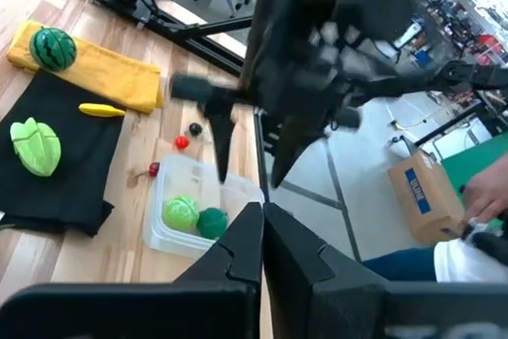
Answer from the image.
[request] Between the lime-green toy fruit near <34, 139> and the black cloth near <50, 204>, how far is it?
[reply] 8.2 cm
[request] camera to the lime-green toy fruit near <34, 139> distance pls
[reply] 38.6 cm
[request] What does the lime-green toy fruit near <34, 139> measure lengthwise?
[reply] 7.2 cm
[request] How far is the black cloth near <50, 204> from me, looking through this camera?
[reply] 38.2 cm
